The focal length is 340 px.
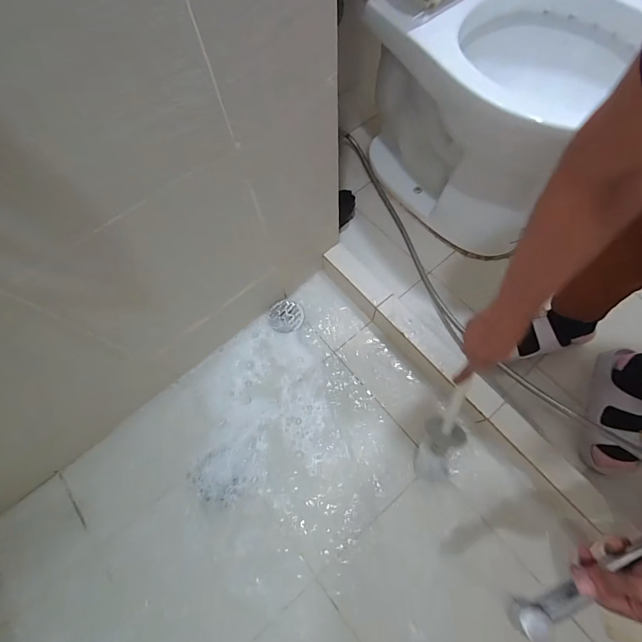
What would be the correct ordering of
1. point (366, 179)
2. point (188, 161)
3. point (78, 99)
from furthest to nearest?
point (366, 179)
point (188, 161)
point (78, 99)

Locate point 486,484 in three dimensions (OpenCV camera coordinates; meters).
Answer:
(0.320, 0.317, 0.664)

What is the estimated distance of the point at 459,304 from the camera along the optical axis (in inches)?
29.83

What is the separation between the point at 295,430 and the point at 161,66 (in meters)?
0.613

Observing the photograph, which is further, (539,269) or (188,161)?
(188,161)

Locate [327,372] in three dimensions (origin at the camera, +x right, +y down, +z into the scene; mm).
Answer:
(14, 113, 757)

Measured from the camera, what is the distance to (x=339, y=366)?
2.505ft

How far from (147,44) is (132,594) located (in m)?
0.822

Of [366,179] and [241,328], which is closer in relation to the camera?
[241,328]

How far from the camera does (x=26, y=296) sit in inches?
15.09

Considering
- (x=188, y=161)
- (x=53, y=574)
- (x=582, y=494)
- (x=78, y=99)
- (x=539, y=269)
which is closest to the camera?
(x=78, y=99)

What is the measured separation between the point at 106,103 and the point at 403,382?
655 mm

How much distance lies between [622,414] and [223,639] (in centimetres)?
80.5

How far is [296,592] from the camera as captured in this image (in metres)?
0.610

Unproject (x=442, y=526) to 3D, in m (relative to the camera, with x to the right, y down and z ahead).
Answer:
(0.229, 0.385, 0.645)

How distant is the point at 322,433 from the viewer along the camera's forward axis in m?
0.706

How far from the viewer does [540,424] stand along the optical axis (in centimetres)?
66.9

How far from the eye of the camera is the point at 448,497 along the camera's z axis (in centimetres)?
66.1

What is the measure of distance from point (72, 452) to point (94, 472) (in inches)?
2.39

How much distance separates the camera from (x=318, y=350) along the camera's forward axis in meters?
0.778

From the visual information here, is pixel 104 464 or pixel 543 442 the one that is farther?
pixel 104 464

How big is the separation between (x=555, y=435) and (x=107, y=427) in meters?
0.893

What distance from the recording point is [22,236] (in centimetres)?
33.1
